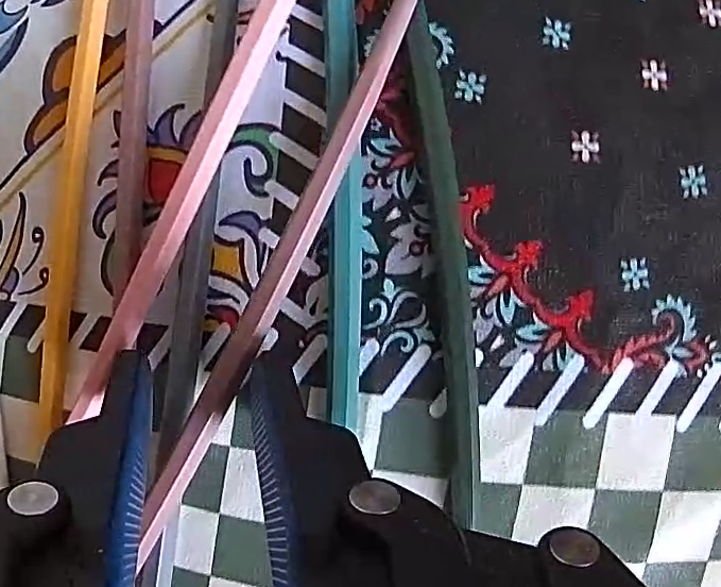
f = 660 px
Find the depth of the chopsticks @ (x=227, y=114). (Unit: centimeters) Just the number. 12.5
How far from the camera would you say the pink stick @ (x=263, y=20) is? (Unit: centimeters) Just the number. 12.4
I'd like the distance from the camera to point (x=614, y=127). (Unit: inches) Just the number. 4.8
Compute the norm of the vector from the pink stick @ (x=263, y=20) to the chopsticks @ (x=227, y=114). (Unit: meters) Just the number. 0.021
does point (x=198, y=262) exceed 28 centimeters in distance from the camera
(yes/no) No.
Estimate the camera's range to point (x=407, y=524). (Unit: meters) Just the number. 0.080
